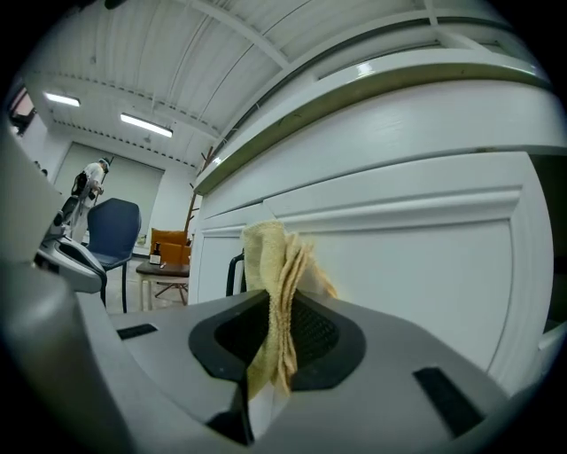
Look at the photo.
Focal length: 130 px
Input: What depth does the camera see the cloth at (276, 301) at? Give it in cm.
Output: Close to 7.4 cm.
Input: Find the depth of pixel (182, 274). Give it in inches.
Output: Looks like 23.9 in.
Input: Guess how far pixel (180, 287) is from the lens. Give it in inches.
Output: Close to 40.4 in.
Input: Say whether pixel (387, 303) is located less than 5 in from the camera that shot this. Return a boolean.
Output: true
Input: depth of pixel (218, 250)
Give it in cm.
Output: Close to 25.5 cm.
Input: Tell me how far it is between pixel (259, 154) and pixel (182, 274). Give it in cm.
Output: They're about 75.1 cm apart.
